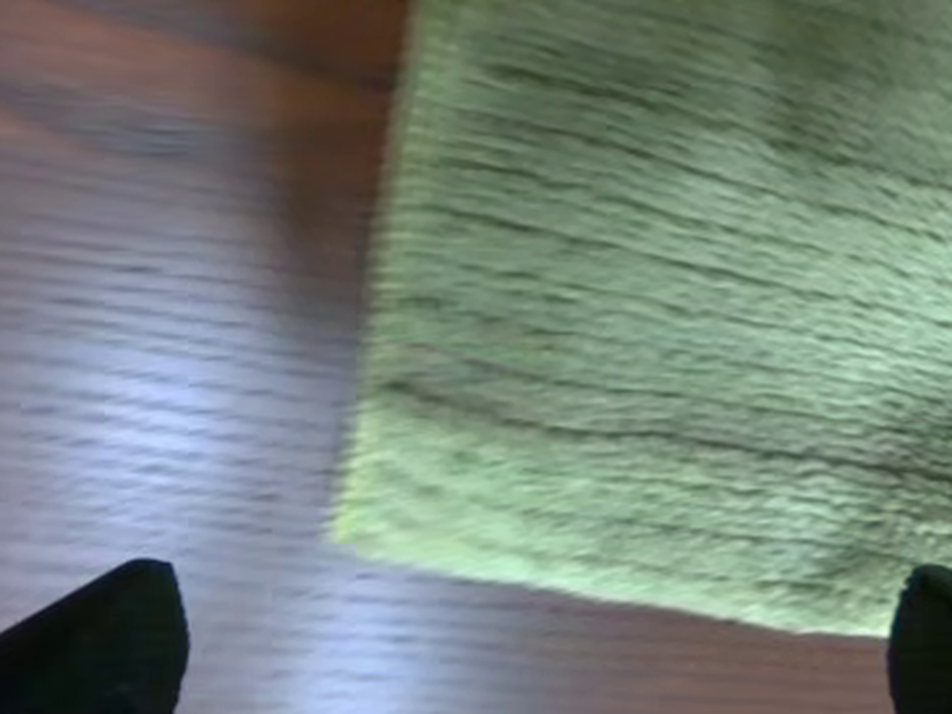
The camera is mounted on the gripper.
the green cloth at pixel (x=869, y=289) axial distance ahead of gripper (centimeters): 7.1
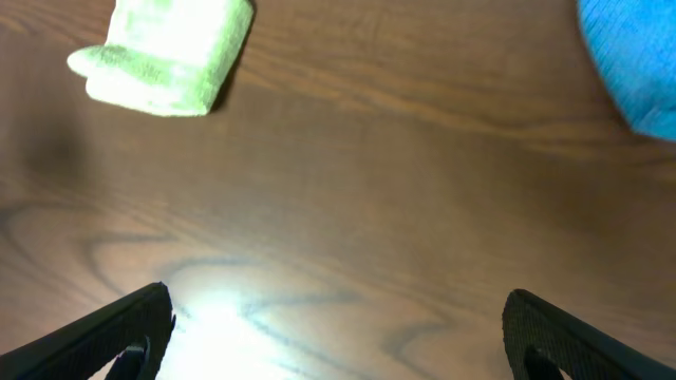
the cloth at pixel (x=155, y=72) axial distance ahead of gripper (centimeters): 29.6
